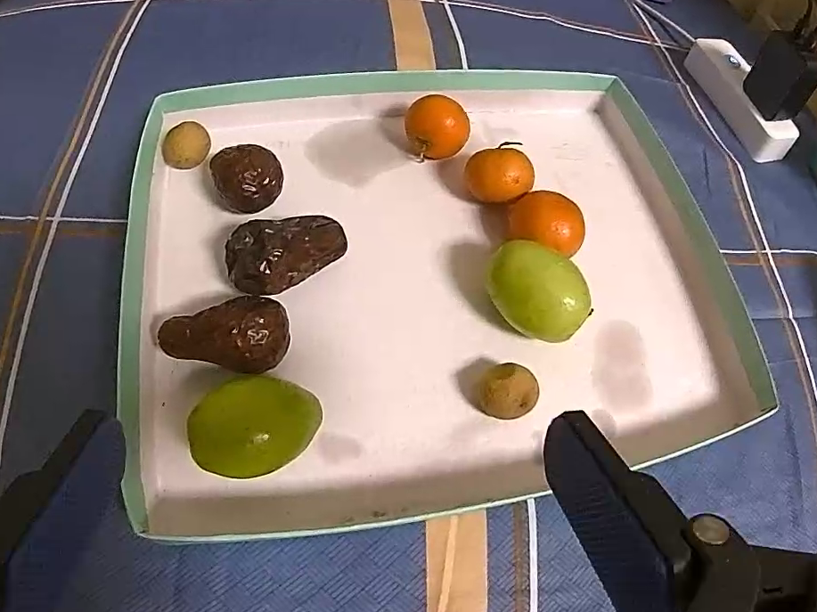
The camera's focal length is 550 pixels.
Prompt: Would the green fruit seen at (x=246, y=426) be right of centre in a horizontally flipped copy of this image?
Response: Yes

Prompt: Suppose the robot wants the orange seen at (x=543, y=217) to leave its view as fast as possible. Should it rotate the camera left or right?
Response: Left

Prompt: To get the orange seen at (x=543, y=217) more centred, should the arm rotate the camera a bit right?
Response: Yes

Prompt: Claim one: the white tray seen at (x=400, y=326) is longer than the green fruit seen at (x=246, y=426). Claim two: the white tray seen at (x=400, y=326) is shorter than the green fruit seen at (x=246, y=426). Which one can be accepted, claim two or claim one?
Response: Claim one

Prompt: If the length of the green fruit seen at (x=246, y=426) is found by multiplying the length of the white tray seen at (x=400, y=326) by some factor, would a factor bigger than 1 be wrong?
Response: Yes

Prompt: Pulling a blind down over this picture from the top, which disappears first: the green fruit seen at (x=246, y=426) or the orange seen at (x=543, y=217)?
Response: The orange

